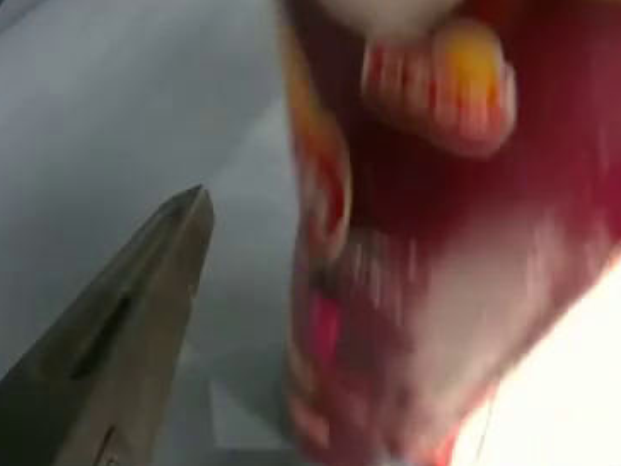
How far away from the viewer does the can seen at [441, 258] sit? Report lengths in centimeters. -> approximately 9 cm
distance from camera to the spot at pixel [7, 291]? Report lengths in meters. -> approximately 0.25 m
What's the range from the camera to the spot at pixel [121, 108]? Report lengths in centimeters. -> approximately 31 cm
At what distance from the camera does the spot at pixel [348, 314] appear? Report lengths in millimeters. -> approximately 110 mm
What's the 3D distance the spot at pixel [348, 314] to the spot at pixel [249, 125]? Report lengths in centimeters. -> approximately 21 cm
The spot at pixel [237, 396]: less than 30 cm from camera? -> yes
